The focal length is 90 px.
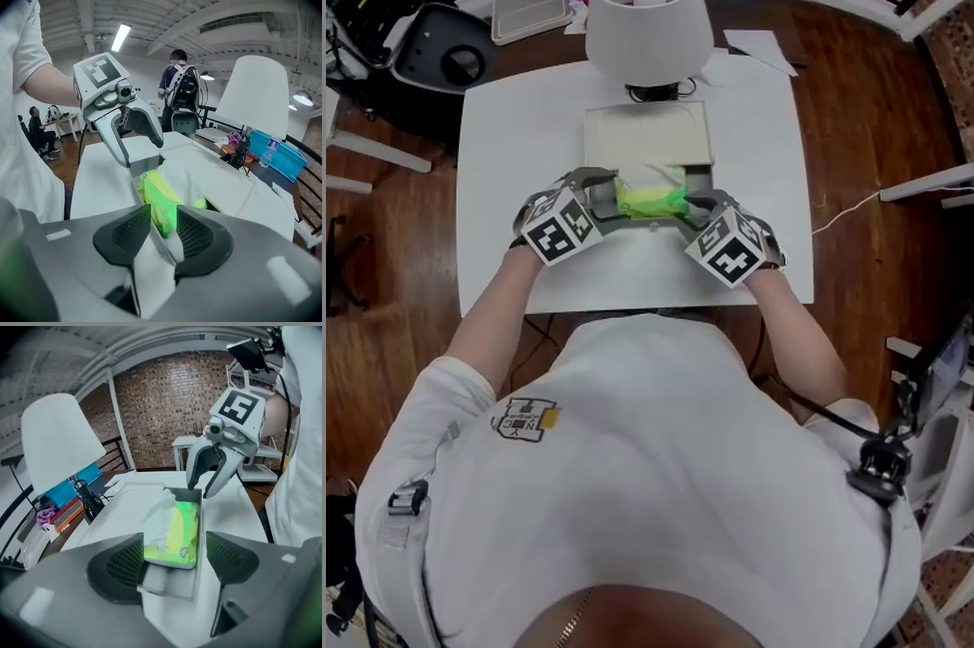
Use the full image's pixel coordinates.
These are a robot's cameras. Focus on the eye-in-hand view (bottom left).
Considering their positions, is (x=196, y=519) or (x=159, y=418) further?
(x=159, y=418)

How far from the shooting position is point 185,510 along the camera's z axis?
0.193 metres

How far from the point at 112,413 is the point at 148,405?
92.5 centimetres

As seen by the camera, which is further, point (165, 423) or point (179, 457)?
point (165, 423)

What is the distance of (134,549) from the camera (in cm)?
6.8

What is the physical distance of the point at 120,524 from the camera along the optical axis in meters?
0.197

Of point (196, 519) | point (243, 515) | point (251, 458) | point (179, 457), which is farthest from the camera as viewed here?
point (179, 457)

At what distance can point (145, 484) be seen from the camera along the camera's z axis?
11.57 inches

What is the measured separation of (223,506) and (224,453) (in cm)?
19.1

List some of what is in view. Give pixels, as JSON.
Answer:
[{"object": "narrow white container", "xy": [169, 579]}]

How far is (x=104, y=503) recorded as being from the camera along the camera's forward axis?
0.359 metres

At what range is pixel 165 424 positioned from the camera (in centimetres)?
170.0

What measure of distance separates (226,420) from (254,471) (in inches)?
77.36

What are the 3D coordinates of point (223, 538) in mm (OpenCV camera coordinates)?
(47, 41, 58)

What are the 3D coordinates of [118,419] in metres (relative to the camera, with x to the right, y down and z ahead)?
(-0.954, -1.441, 1.748)

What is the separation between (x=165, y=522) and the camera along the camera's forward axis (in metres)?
0.176

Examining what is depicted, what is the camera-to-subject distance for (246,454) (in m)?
0.108

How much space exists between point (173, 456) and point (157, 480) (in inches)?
68.09
